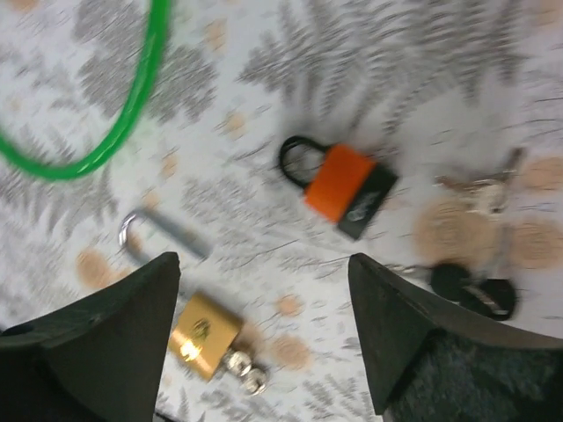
1. Under 14cm from the camera, point (450, 122)? (Y/N)
N
2. When you look at this photo, can you tell me which of the two, point (543, 231) or point (485, 320), is positioned farther away from the camera that took it?
Point (543, 231).
3. Find the distance between point (99, 108) and the camera.
It's 29.1cm away.
4. Quick one: depth of point (391, 340)?
Somewhere near 10.3cm.
5. distance camera point (262, 28)
Depth: 23.7cm.
6. please estimate depth for point (128, 309)
Estimated at 9.5cm.
7. Distance from point (543, 231) to point (262, 28)?
Best guess: 20.0cm.
